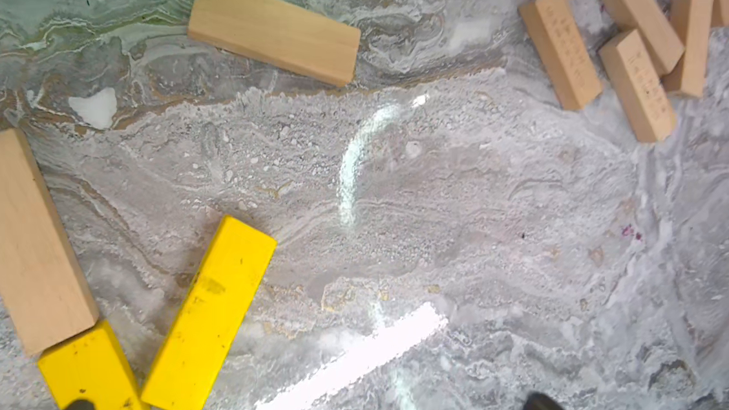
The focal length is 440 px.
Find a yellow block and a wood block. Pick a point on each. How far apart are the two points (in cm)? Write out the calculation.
Yellow block: at (192, 356), depth: about 21.1 cm
Wood block: at (244, 21), depth: about 22.0 cm
Gap in the image plane: about 15.6 cm
Depth gap = 22.0 - 21.1 = 0.9 cm
Straight-line distance = sqrt(gap in the image plane^2 + depth gap^2) = sqrt(15.6^2 + 0.9^2) = 15.6 cm
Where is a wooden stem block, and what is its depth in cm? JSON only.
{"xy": [545, 16], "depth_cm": 28.2}
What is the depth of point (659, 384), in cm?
33.4
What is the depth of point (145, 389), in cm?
20.5
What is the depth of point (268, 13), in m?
0.224
